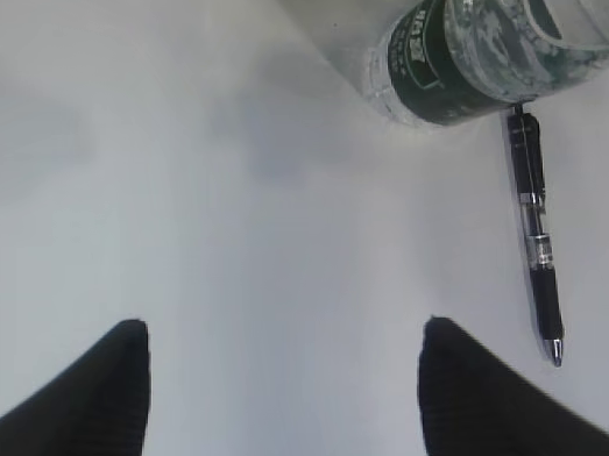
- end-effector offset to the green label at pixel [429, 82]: 59 millimeters right, 38 millimeters up, 134 millimeters forward
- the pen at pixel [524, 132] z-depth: 307 millimeters
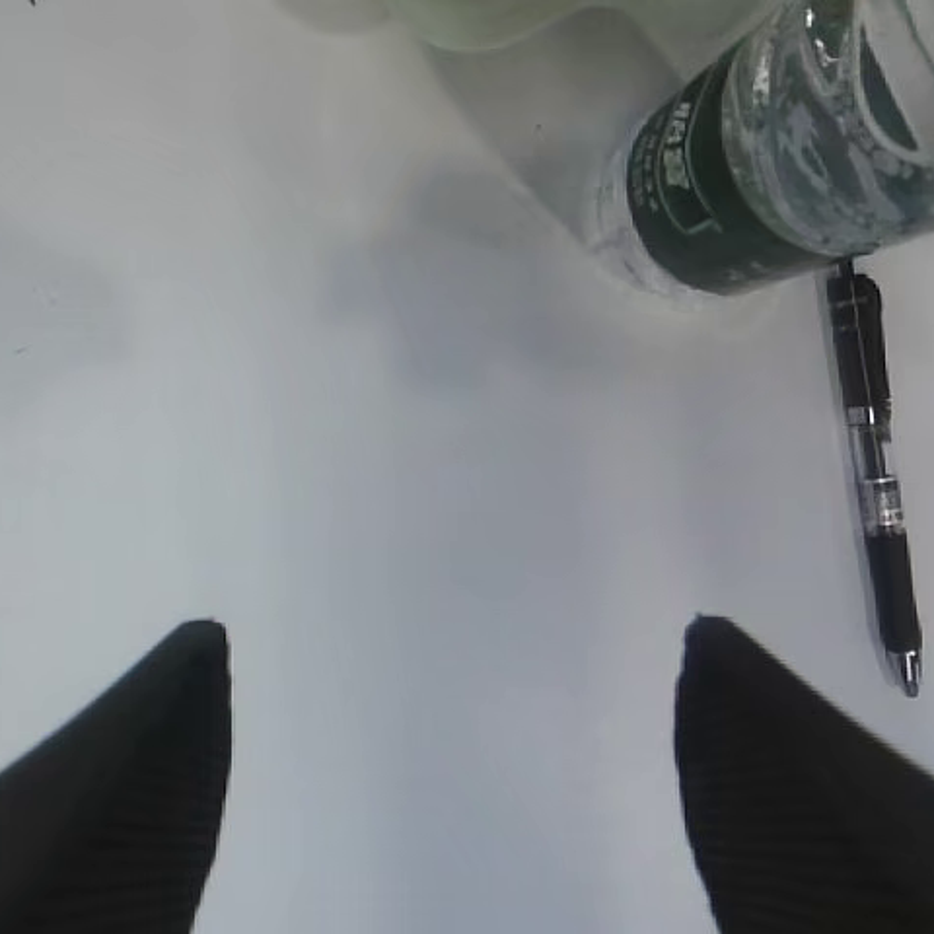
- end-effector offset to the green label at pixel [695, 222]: 62 millimeters right, 36 millimeters up, 144 millimeters forward
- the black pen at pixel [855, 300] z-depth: 307 millimeters
